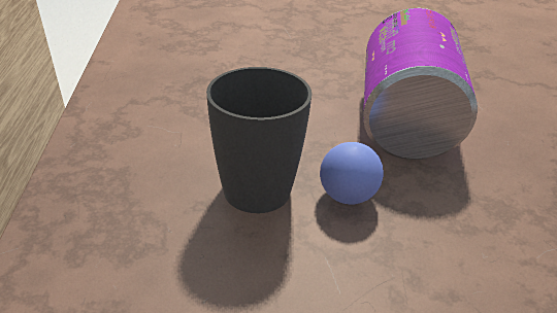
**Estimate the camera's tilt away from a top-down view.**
~53°.

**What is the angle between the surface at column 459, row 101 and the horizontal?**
~90°.

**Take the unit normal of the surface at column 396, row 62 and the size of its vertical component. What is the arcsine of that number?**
~56°.

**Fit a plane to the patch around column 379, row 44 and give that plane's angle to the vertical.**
~34°.

